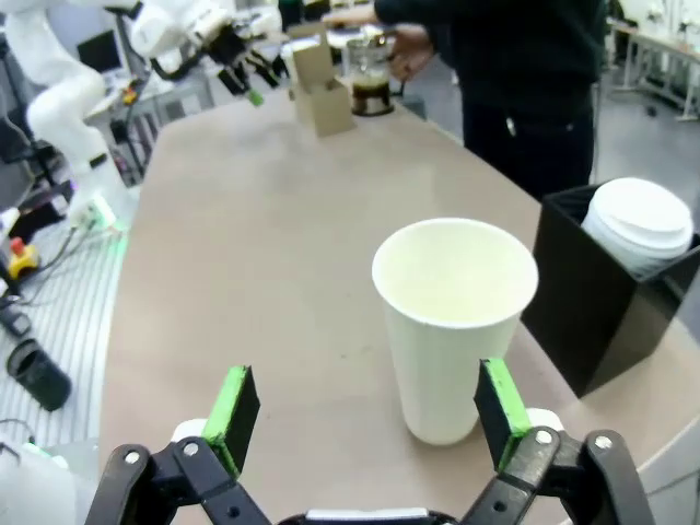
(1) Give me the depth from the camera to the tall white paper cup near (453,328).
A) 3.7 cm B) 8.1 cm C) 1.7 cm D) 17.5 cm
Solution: D
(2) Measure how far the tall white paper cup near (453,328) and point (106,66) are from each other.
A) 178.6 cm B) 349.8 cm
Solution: B
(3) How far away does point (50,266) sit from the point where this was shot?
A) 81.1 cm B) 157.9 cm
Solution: A
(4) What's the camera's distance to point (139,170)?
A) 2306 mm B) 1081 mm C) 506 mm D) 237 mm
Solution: A
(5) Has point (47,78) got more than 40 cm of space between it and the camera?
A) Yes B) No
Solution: A
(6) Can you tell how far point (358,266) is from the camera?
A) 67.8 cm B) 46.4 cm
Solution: B
